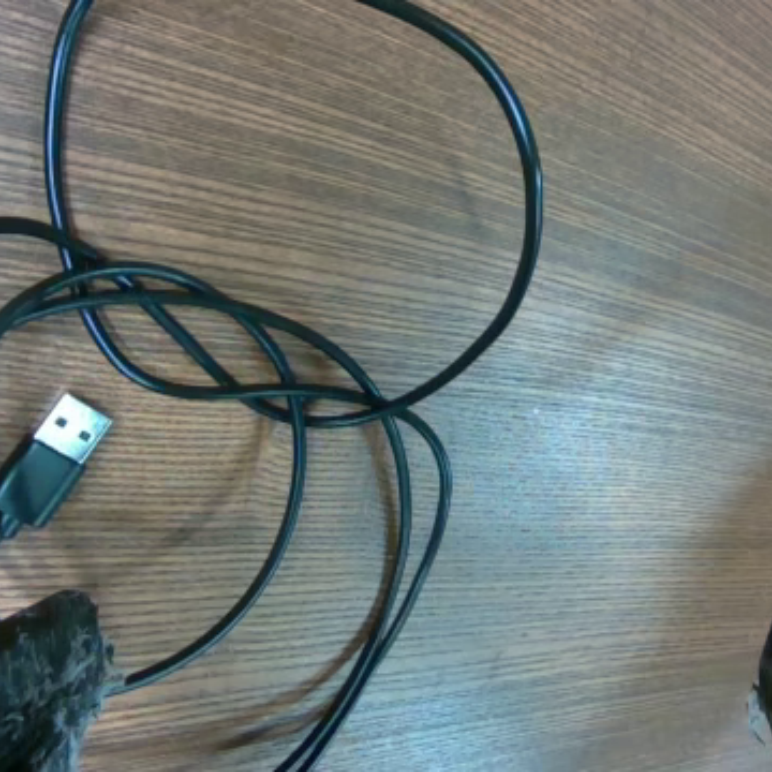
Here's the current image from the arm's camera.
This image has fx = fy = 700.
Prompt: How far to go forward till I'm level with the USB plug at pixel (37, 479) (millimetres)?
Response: Approximately 60 mm

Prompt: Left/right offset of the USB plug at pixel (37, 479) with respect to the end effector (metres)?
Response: Left by 0.091 m

